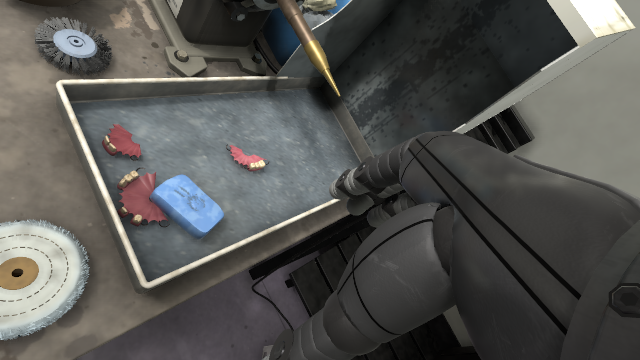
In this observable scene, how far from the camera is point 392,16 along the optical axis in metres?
0.44

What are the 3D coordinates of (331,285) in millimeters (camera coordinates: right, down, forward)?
(45, 410, 1269)

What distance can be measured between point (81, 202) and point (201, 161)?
0.381 feet

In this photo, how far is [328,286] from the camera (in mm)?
1279

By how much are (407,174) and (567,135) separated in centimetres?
119.5

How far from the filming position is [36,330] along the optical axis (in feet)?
0.74

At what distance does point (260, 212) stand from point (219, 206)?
0.159ft

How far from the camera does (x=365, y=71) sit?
19.33 inches

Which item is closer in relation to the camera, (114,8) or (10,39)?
(10,39)

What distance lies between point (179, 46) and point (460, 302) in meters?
0.43

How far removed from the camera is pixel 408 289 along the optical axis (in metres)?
0.07

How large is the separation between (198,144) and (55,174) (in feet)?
0.43

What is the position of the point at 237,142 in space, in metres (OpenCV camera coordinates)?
(-0.101, -0.046, 0.400)

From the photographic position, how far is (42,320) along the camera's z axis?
220 mm

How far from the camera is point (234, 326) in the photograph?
1.06 m

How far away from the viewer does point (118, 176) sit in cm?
30.1

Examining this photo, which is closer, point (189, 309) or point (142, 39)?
point (142, 39)

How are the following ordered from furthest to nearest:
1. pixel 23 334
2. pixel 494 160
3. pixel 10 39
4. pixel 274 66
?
pixel 274 66 → pixel 10 39 → pixel 23 334 → pixel 494 160

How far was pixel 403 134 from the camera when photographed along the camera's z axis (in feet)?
1.56

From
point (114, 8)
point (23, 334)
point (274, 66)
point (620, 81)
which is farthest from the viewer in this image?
point (620, 81)

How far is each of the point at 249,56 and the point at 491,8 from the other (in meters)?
0.31

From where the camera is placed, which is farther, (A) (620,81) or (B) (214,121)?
(A) (620,81)

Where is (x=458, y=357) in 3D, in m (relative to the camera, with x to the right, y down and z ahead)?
(0.590, 0.756, 1.391)
